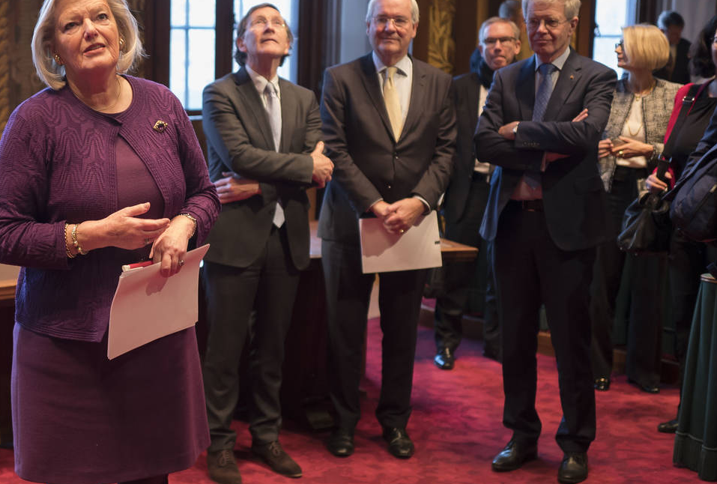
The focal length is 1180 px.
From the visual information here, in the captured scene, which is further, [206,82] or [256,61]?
[206,82]

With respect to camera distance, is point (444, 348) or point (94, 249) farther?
point (444, 348)

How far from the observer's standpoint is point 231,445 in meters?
4.05

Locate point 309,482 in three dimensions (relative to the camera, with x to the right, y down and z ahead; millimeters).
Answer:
(-169, 822, 4028)

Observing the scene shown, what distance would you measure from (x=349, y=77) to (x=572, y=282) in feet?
3.45

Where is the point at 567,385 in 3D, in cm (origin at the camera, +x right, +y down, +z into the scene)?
(72, 49, 411)

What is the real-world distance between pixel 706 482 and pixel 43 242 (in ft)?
8.79

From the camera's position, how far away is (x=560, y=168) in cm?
399

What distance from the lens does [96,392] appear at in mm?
2423

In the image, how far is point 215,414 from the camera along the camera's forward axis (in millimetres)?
4055

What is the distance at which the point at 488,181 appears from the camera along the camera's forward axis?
18.9 ft

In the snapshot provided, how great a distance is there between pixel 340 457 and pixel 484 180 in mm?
1919

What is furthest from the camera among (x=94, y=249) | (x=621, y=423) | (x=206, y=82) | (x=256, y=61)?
(x=206, y=82)

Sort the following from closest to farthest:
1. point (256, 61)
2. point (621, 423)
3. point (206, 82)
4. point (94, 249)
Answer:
1. point (94, 249)
2. point (256, 61)
3. point (621, 423)
4. point (206, 82)

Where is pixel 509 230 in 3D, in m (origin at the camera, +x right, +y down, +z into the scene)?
(0.52, -0.04, 4.13)

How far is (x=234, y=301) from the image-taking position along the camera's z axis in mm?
4007

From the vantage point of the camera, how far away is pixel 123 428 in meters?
2.44

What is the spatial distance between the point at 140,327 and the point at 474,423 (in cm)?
260

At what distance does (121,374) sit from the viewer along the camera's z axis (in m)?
2.44

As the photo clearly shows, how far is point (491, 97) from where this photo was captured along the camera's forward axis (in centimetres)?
420

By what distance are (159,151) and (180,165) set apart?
8cm

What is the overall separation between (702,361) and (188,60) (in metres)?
3.55
